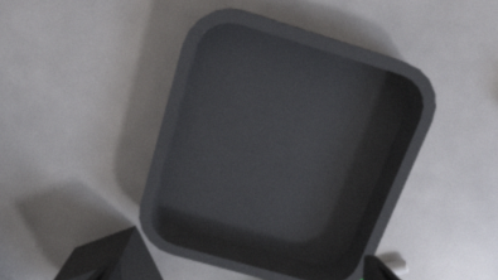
Please say whether the cube at (135, 279) lies to the right of the robot's hand. True or false? -> False.
To point directly at the cube at (135, 279), which way does the arm need to shift in the wrist camera view, upward or downward? -> Down.
How far forward along the gripper's pointing direction does the cube at (135, 279) sit relative to the gripper's fingertips? -> 10.1cm.
